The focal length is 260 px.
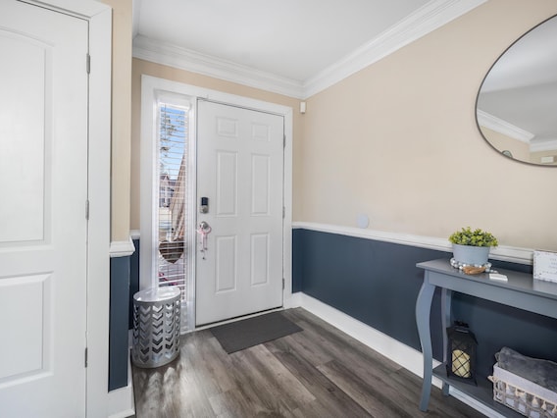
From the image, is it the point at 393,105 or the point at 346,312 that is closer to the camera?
the point at 393,105

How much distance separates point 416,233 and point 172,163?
7.01 feet

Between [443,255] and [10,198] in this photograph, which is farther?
[443,255]

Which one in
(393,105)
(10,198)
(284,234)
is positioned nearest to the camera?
(10,198)

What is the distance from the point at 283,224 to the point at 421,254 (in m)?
1.45

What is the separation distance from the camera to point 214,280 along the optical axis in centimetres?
255

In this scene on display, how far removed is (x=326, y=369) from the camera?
6.32ft

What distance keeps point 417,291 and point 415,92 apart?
1469mm

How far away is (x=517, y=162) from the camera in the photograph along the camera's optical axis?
146 centimetres

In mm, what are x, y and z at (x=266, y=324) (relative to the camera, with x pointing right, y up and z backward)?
(-124, -1147, -2592)

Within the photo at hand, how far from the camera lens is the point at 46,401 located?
1.32 meters

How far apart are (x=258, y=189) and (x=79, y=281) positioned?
1.75 metres

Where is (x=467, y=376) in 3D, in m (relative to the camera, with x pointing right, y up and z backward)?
(1.06, -0.94, -1.48)

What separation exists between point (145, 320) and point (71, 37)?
180cm

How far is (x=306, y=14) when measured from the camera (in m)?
1.89

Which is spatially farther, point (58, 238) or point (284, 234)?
point (284, 234)

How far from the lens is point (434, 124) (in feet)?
6.03

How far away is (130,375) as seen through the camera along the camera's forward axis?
173 cm

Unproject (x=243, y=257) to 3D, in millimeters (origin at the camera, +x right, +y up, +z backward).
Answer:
(-367, -508, -2722)

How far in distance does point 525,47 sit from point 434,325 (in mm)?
1728

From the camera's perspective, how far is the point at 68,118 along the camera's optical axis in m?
1.36

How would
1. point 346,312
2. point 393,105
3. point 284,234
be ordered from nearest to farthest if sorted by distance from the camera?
point 393,105
point 346,312
point 284,234

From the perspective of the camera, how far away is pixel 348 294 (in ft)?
8.11
